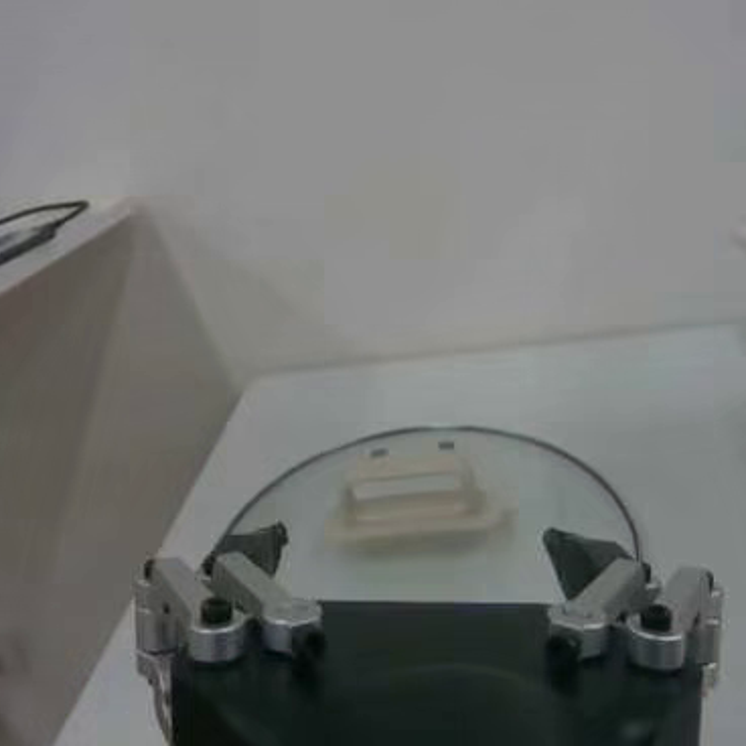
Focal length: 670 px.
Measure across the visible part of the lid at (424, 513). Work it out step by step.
True span ≈ 27.7 cm
Edge pixels: (242, 511), (631, 517)
Apparent span = √((631 − 242)² + (517 − 511)²) = 389 px
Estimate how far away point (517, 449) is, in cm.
51.3
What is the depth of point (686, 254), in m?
0.621
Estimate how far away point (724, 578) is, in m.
0.379
